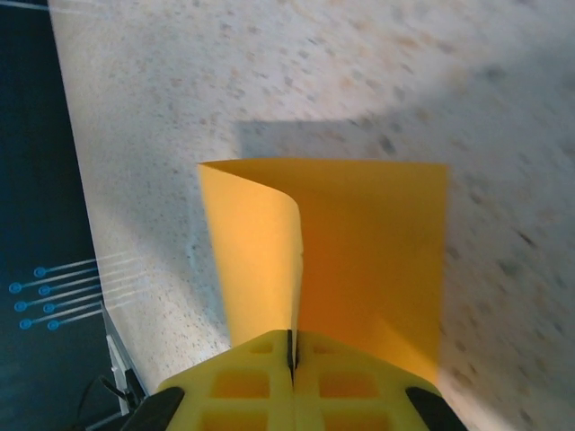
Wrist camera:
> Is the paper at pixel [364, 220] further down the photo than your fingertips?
No.
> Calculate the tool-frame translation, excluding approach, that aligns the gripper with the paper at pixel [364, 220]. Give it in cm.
Shift 2.0 centimetres to the right and 2.8 centimetres up.
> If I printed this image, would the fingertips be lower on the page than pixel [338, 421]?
No.
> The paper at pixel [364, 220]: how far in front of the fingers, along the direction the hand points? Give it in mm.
Around 20 millimetres forward.
